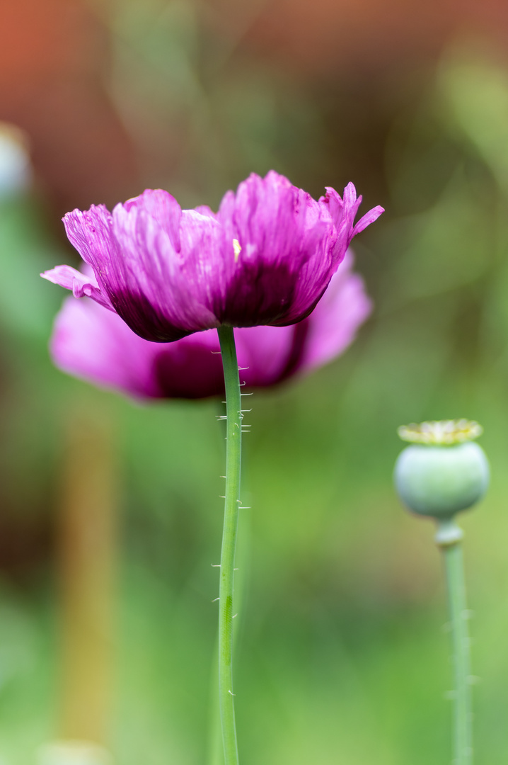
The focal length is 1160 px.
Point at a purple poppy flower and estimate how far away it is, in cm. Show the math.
Position in the image: (211, 258)
Edge pixels: (44, 276), (381, 212)
Apparent size = sqrt((381 - 44)^2 + (276 - 212)^2) = 343 px
Physical size ≈ 8.6 cm
Distance from the camera = focal length * physical size / apparent size = 1160 * 8.6 / 343 = 29.1 cm
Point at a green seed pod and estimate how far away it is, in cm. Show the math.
Position in the image: (441, 468)
Edge pixels: (428, 515), (455, 420)
Apparent size = sqrt((455 - 428)^2 + (515 - 420)^2) = 99 px
Physical size ≈ 2.8 cm
Distance from the camera = focal length * physical size / apparent size = 1160 * 2.8 / 99 = 32.8 cm
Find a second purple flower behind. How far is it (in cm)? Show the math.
Position in the image: (192, 355)
Edge pixels: (55, 362), (357, 327)
Apparent size = sqrt((357 - 55)^2 + (362 - 327)^2) = 304 px
Physical size ≈ 10.2 cm
Distance from the camera = focal length * physical size / apparent size = 1160 * 10.2 / 304 = 38.9 cm
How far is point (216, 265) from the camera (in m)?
0.29
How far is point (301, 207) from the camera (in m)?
0.29
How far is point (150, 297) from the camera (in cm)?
29.3
